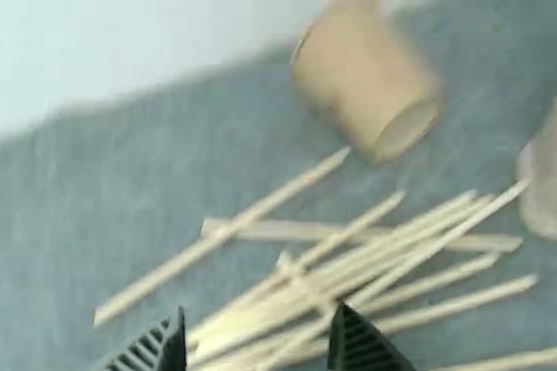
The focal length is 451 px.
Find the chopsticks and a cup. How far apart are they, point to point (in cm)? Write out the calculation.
Chopsticks: at (346, 291), depth ≈ 26.4 cm
Cup: at (367, 84), depth ≈ 27.7 cm
Offset across the image ≈ 12.6 cm
Depth offset = 27.7 - 26.4 = 1.3 cm
Total distance = √(offset across the image² + depth offset²) = √(12.6² + 1.3²) = 12.7 cm
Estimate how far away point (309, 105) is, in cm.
35.1
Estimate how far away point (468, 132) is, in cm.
31.0
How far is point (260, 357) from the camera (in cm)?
25.3
